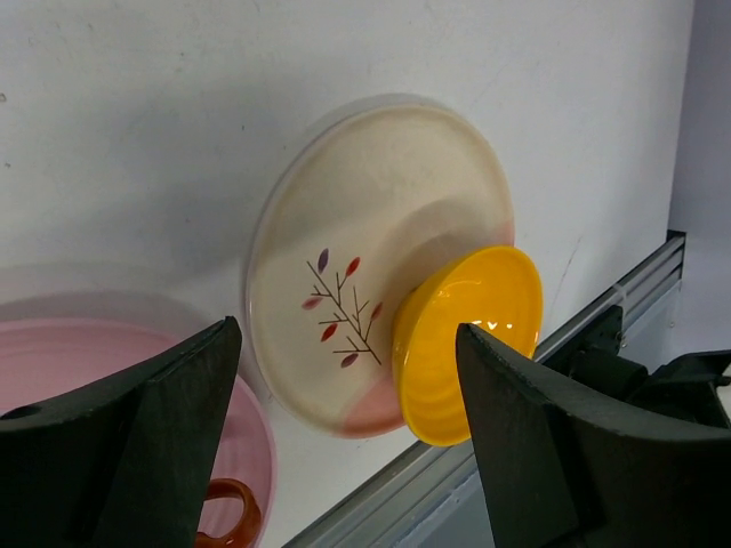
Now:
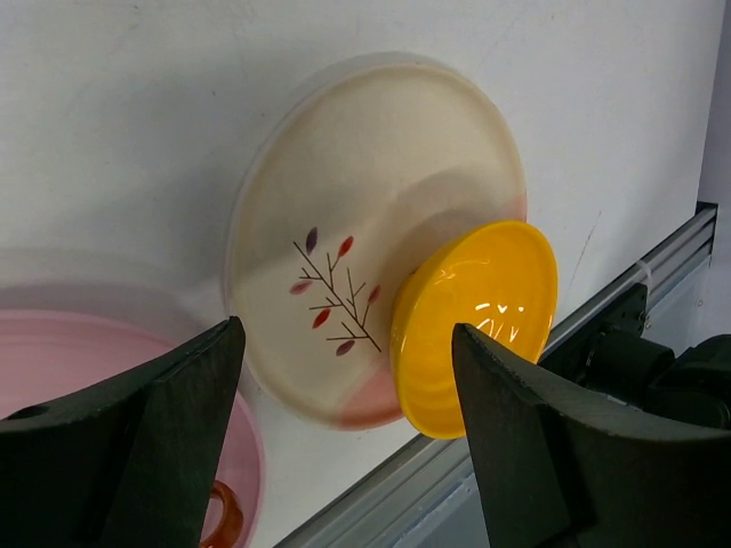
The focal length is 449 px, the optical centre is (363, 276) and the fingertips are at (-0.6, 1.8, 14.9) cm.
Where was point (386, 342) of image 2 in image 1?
[387, 356]
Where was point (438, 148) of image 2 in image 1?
[436, 180]
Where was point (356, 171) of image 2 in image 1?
[364, 199]
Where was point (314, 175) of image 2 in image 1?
[327, 202]
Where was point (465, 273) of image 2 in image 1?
[460, 292]
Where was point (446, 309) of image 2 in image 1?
[442, 325]
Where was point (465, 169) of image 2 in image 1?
[460, 198]
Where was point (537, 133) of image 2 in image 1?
[523, 166]
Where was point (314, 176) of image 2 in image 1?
[327, 203]
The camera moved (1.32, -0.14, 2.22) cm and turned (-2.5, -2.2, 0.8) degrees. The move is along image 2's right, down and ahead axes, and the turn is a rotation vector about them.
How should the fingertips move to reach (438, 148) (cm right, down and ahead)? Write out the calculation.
In image 1: (436, 180)
Lens distortion: small
With the camera's turn undone = (436, 180) rotated by (2.5, 2.2, -0.8) degrees = (453, 157)
Shift in x = 453 - 438 = 15 px
Pixels from centre = 453 - 363 = 90 px
Depth = (focal length × move right - pixels from centre × move ahead) / shift = (449 × 1.32 - 90 × 2.22) / 15 = (592.68 - 199.8) / 15 = 392.88 / 15 = 26.2 cm
Right of the camera = (x - centre x) × depth / focal length = (438 - 363) × 26.2 / 449 = 4.4 cm
Down from the camera = (y - centre y) × depth / focal length = (148 - 276) × 26.2 / 449 = -7.5 cm
From the fingertips = (right, down, depth) - fingertips = (4.4, -7.5, 26.2) - (-0.6, 1.8, 14.9) = (5.0, -9.3, 11.3) cm
Between the fingers? no
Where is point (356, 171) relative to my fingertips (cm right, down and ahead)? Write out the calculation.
In image 1: (364, 199)
Lens distortion: small
With the camera's turn undone = (364, 199) rotated by (2.5, 2.2, -0.8) degrees = (380, 178)
Shift in x = 380 - 356 = 24 px
Pixels from centre = 380 - 363 = 17 px
Depth = (focal length × move right - pixels from centre × move ahead) / shift = (449 × 1.32 - 17 × 2.22) / 24 = (592.68 - 37.74) / 24 = 554.94 / 24 = 23.1 cm
Right of the camera = (x - centre x) × depth / focal length = (356 - 363) × 23.1 / 449 = -0.4 cm
Down from the camera = (y - centre y) × depth / focal length = (171 - 276) × 23.1 / 449 = -5.4 cm
From the fingertips = (right, down, depth) - fingertips = (-0.4, -5.4, 23.1) - (-0.6, 1.8, 14.9) = (0.2, -7.2, 8.2) cm
Between the fingers? no
